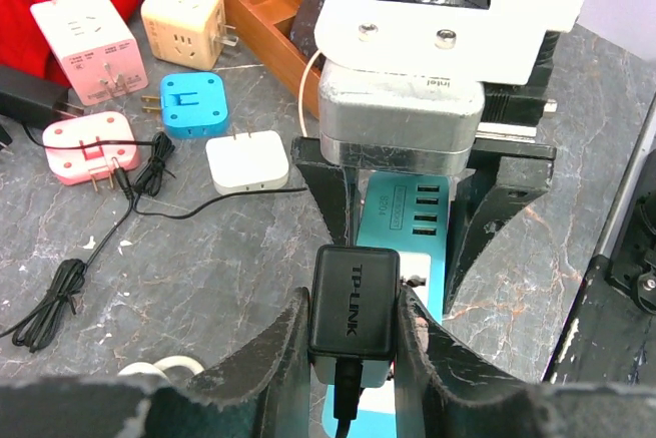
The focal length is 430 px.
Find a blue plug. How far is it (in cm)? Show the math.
Pixel: (194, 110)
Endpoints: (162, 107), (226, 103)
Size in pixels = sqrt((226 - 162)**2 + (107 - 103)**2) = 64 px
True size ~ 5.5 cm
Distance from the camera = focal length * true size / size in pixels = 430 * 5.5 / 64 = 37.0 cm
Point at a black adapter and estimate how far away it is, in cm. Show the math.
Pixel: (23, 97)
Endpoints: (23, 122), (38, 77)
Size in pixels = sqrt((38 - 23)**2 + (122 - 77)**2) = 47 px
True size ~ 3.9 cm
Distance from the camera = focal length * true size / size in pixels = 430 * 3.9 / 47 = 35.7 cm
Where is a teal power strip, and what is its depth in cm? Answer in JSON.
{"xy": [407, 200], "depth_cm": 25.4}
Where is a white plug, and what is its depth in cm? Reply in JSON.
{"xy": [247, 157], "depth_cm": 37.1}
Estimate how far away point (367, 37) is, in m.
0.110
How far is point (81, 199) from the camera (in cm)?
34.4
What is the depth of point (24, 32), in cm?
36.3
